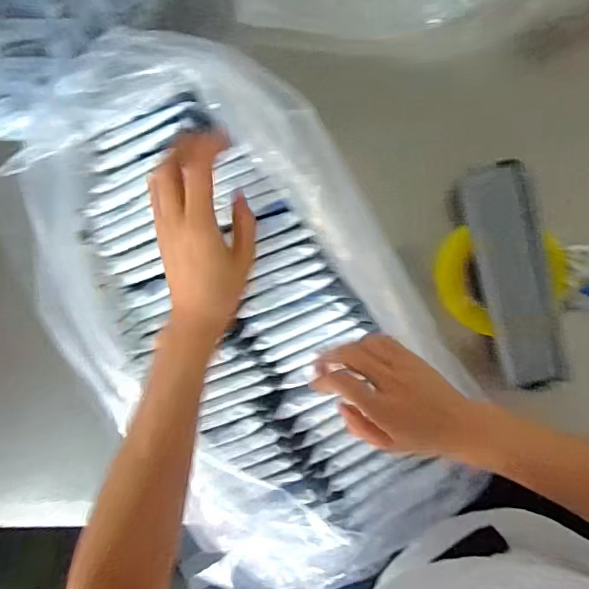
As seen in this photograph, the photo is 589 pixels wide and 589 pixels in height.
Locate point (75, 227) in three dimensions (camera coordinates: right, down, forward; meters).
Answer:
(-0.256, -0.079, 0.593)

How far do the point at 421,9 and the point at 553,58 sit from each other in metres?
0.213

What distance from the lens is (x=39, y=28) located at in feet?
1.651

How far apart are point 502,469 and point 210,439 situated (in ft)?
1.076

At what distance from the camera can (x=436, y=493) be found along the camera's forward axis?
0.508 metres

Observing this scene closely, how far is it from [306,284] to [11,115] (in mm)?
372

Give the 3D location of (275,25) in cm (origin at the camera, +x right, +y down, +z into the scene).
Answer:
(-2.4, -34.8, 63.0)

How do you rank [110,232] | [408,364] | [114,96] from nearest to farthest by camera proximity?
[408,364] → [114,96] → [110,232]

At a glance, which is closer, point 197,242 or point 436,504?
point 197,242

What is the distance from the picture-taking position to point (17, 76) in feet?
1.681

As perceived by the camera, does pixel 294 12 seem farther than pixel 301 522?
Yes

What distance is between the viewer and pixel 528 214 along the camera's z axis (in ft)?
1.660

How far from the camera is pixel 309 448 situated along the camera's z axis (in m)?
0.565

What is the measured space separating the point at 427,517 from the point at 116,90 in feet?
1.839

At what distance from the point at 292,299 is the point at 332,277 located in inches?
2.02

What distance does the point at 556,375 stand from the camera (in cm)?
50.8

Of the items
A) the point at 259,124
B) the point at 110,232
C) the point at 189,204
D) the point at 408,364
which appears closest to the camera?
the point at 189,204

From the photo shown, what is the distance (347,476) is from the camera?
1.852ft

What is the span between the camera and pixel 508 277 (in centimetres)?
51.3

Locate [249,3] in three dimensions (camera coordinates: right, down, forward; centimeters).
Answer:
(-5.6, -36.5, 61.1)

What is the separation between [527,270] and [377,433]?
0.252 m

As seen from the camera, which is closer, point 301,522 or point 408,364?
point 408,364

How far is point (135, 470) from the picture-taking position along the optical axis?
356 millimetres
